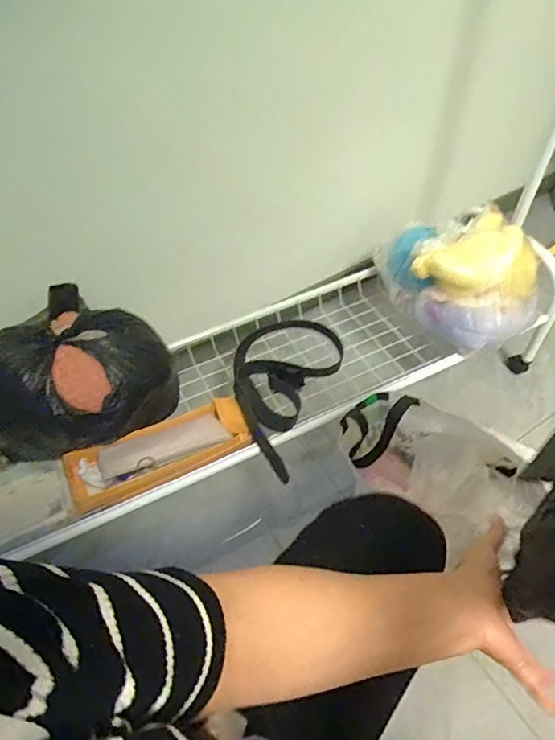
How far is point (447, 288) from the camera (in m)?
0.829
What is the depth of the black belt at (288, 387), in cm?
90.0
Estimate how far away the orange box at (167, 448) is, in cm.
79.0
